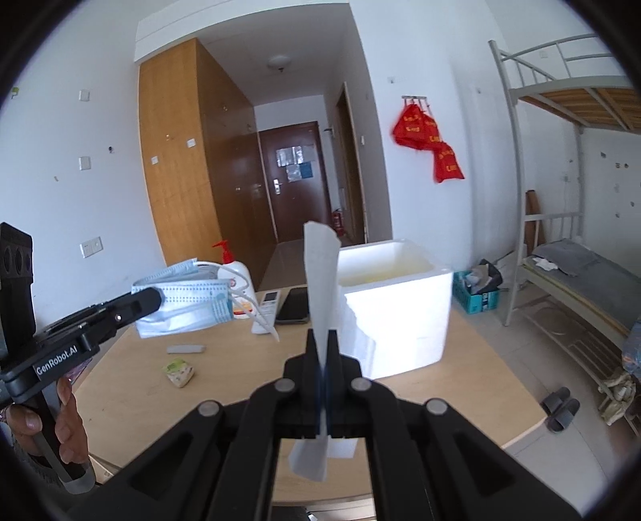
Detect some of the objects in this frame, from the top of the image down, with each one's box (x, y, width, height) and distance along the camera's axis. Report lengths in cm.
1. red bag: [392, 103, 49, 47], 133.1 cm
2. red bag: [434, 142, 31, 41], 146.1 cm
3. white foam box: [336, 240, 116, 139], 29.8 cm
4. white pump bottle: [213, 240, 43, 79], 54.1 cm
5. teal plastic crate: [453, 270, 47, 44], 154.2 cm
6. black smartphone: [275, 287, 34, 37], 57.7 cm
7. white remote control: [251, 290, 29, 44], 58.7 cm

